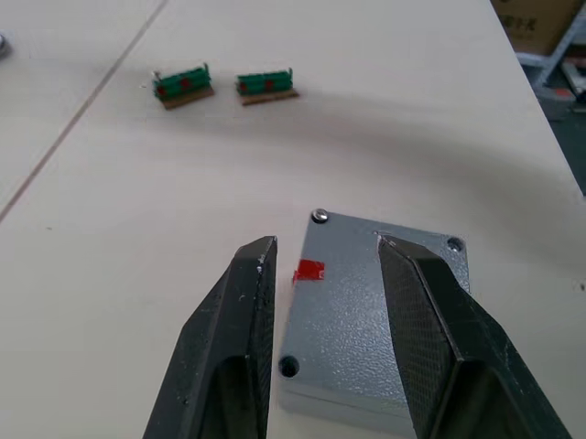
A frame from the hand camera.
What's the depth of pixel (396, 277) in this frame (m)? Leave out the unit.
=> 0.085
What's the camera depth reading for the lid seen at (366, 303) (m)? Leave out the unit.
=> 0.149
For this photo, is pixel (362, 254) or pixel (255, 372) closer to the camera?
=> pixel (255, 372)
For my depth test, please say which of pixel (318, 369) and pixel (567, 197) is the farther object.
=> pixel (567, 197)
is pixel (341, 223) nearer to camera compared to pixel (244, 273)
=> no
